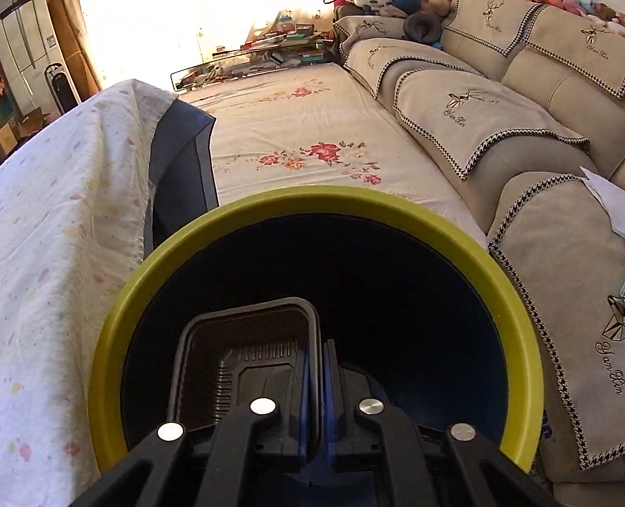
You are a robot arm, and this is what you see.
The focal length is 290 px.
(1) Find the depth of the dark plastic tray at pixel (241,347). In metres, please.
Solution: Around 0.136 metres.
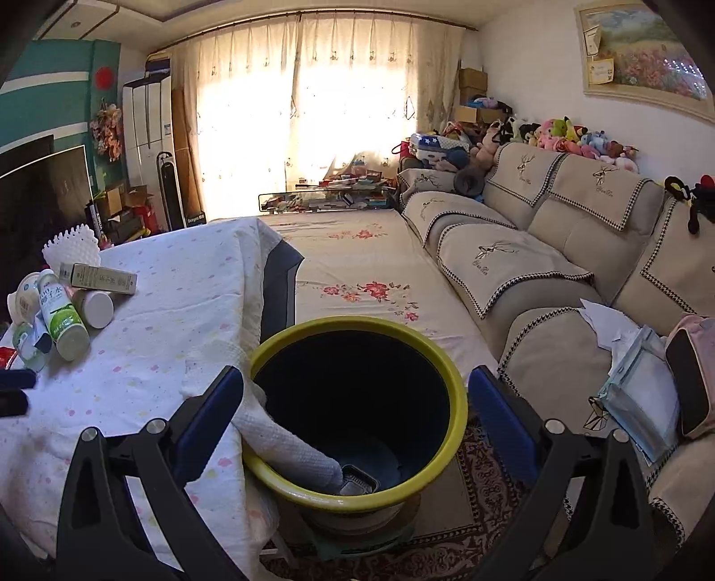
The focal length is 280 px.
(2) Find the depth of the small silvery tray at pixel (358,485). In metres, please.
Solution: Around 0.355 metres.
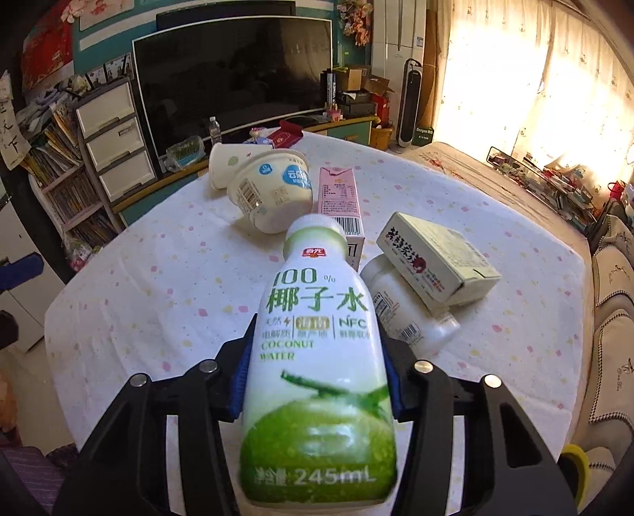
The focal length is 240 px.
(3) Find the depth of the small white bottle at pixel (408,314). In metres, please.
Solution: Around 0.149 metres.
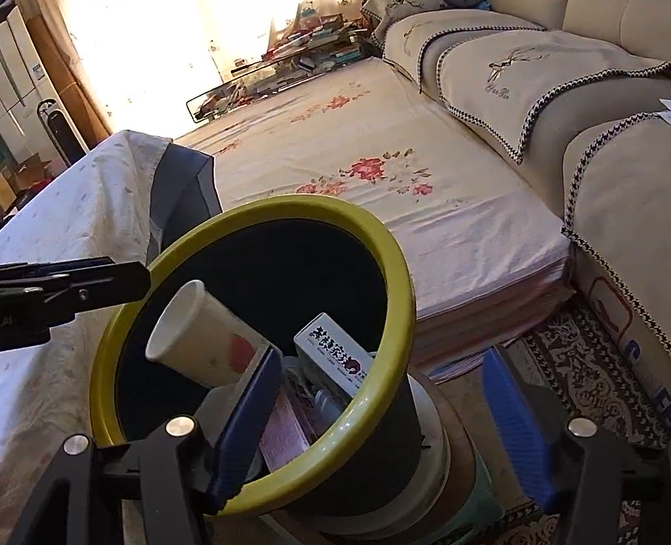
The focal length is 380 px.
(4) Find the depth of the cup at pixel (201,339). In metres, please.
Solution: Around 0.218 metres.
